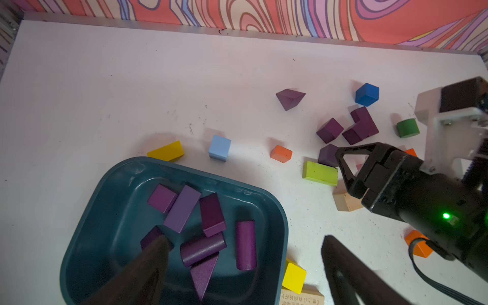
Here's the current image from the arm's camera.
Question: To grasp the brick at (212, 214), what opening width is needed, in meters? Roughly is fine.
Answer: Around 0.03 meters, I'd say.

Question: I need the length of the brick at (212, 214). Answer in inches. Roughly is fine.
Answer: Around 2 inches long.

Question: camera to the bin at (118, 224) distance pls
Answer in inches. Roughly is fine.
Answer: 10 inches.

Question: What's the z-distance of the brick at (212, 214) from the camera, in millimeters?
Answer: Approximately 243 millimeters.

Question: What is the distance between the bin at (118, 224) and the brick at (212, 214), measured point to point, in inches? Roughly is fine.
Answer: That's roughly 5 inches.

